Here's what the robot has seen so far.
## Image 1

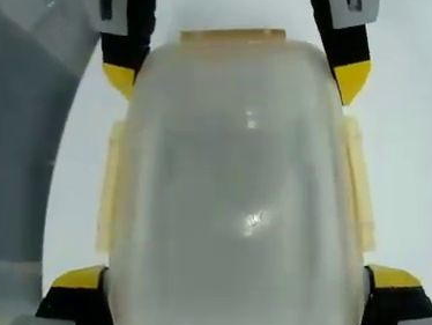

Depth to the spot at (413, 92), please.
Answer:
182 mm
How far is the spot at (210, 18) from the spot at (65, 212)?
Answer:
244 mm
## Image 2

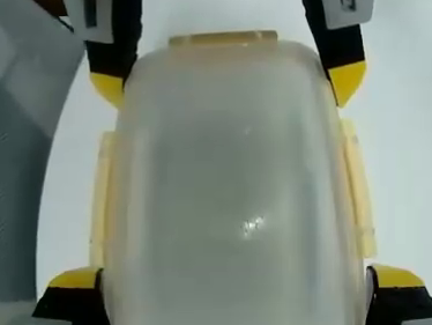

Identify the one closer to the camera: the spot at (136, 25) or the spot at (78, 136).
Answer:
The spot at (136, 25)
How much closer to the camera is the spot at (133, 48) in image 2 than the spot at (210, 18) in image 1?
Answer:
118 mm
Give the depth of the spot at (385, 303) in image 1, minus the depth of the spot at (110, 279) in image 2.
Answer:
-31 mm
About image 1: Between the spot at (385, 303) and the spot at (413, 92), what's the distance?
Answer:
223 mm
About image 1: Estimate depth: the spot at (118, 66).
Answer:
128 mm
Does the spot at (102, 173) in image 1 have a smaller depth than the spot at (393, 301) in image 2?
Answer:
No
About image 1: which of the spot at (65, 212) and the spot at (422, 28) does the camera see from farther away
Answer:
The spot at (422, 28)
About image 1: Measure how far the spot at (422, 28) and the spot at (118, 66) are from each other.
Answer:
386 mm
